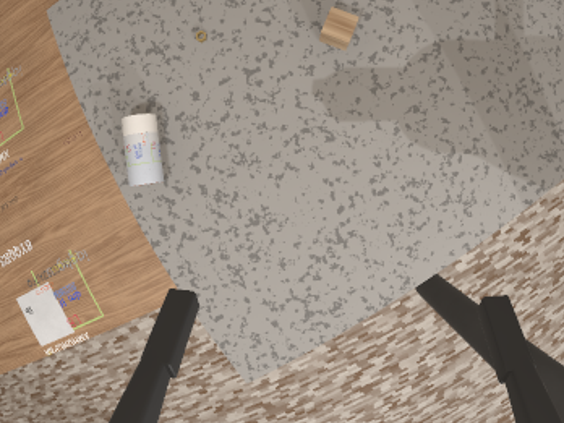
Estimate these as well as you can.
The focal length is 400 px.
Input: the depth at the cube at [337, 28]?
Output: Approximately 32.3 centimetres.
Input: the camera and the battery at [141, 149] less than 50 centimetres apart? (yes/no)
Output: Yes.
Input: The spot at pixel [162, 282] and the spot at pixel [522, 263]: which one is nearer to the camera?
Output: The spot at pixel [162, 282].
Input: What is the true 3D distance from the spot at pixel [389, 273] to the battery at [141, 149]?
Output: Approximately 25.2 centimetres.
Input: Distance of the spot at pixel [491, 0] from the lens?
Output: Approximately 33.7 centimetres.
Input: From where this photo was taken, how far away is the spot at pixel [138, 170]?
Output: Approximately 33.9 centimetres.
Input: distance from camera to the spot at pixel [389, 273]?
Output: Approximately 37.4 centimetres.
